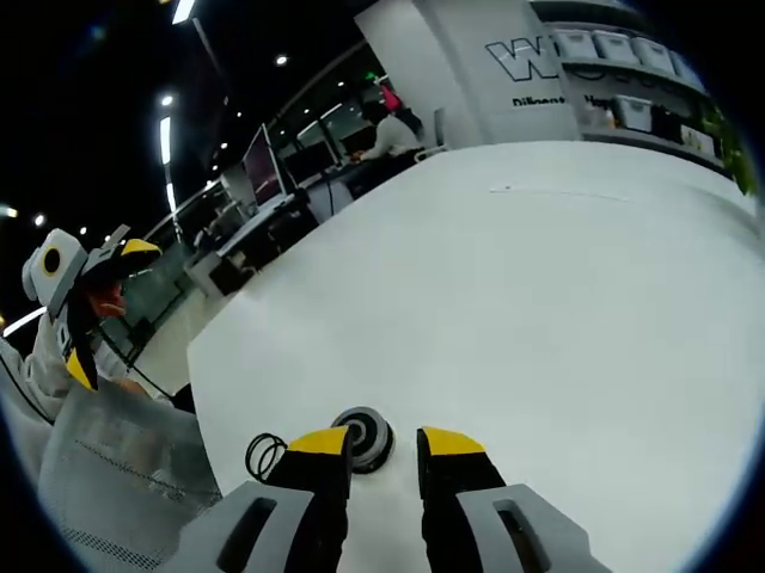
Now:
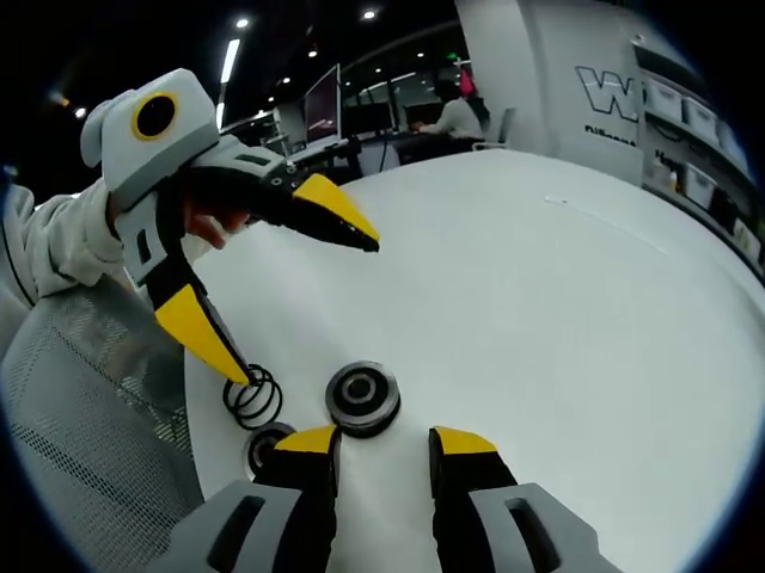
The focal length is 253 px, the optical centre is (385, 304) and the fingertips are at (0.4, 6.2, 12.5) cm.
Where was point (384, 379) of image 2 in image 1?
[372, 420]
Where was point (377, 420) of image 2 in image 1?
[373, 456]
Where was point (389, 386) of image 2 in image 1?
[377, 425]
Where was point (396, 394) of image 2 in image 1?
[385, 430]
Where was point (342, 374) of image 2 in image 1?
[338, 422]
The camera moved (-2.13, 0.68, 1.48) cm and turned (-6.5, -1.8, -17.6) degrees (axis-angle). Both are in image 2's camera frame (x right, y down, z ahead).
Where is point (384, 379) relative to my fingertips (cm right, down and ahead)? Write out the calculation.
Match in image 1: (372, 420)
Lens distortion: too large to triangulate
Depth ≈ 13.6 cm
Right of the camera = (x - centre x) · depth / focal length = (384 - 385) · 13.6 / 253 = -0.1 cm
Down from the camera = (y - centre y) · depth / focal length = (379 - 304) · 13.6 / 253 = 4.0 cm
Offset = (right, down, depth) - fingertips = (-0.1, 4.0, 13.6) - (0.4, 6.2, 12.5) = (-0.5, -2.2, 1.1) cm
Would closing now pinch that exact spot? no
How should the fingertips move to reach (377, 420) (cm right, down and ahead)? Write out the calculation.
Match in image 1: (373, 456)
Lens distortion: too large to triangulate
Depth ≈ 12.1 cm
Right of the camera ≈ -0.4 cm
Down from the camera ≈ 6.0 cm
Offset = (right, down, depth) - fingertips = (-0.4, 6.0, 12.1) - (0.4, 6.2, 12.5) = (-0.8, -0.2, -0.4) cm
Would closing now pinch that exact spot? yes
